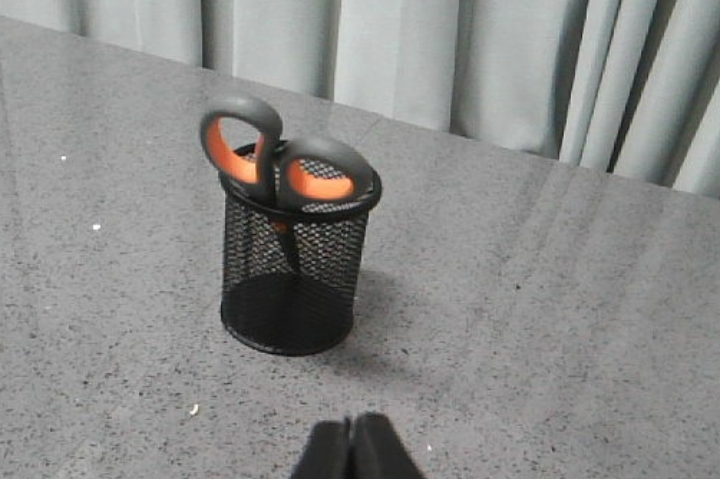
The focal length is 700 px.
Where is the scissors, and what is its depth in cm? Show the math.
Pixel: (303, 175)
Edges: (208, 110), (322, 208)
Apparent size = √((322 − 208)² + (208 − 110)²) = 150 px
Physical size ≈ 6.9 cm
Distance = focal length × physical size ÷ apparent size = 700 × 6.9 ÷ 150 = 32.2 cm
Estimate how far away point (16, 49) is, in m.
0.750
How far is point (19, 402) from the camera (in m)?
0.345
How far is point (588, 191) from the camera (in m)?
0.646
